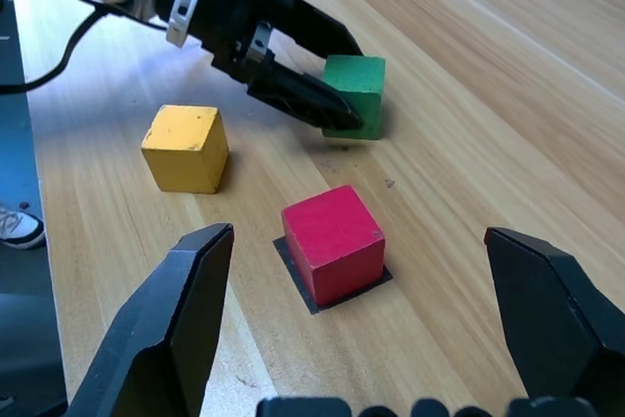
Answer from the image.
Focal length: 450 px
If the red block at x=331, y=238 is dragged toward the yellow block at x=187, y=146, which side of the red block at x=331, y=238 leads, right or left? left
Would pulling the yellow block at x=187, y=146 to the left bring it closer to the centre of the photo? no
